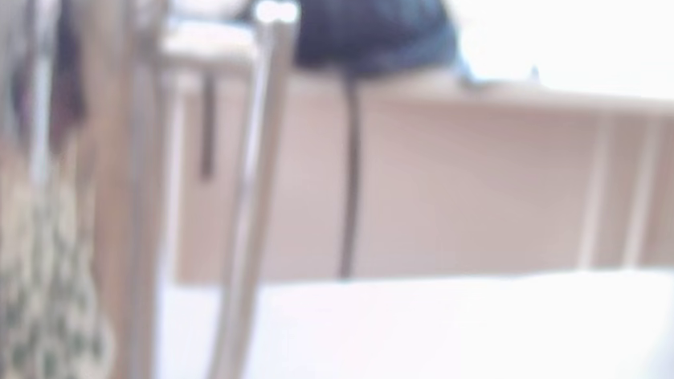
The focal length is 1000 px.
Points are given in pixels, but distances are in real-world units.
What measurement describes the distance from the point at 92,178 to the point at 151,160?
0.080ft

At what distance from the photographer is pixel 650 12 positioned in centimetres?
197.6

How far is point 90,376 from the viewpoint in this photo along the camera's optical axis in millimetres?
325

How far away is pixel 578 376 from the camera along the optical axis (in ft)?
1.706

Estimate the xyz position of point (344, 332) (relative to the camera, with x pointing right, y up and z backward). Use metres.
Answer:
(0.005, -0.080, -0.554)

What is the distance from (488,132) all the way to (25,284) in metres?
1.810

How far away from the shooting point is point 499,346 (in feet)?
1.816

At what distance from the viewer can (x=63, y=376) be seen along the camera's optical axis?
31.9cm

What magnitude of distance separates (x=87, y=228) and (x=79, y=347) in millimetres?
43

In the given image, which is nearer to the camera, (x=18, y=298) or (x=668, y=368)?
(x=18, y=298)

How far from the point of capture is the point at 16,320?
308 millimetres

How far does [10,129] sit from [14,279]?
5.2 centimetres

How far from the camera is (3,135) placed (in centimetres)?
28.4

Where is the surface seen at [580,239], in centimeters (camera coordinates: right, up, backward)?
(55.6, -11.0, -217.9)

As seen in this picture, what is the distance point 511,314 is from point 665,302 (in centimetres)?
12.4

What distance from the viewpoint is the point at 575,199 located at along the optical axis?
7.050 ft

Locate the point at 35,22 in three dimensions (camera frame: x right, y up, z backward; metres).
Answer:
(-0.085, 0.048, -0.271)

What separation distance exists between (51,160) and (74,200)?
0.60 inches

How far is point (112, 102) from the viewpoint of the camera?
29.5 cm
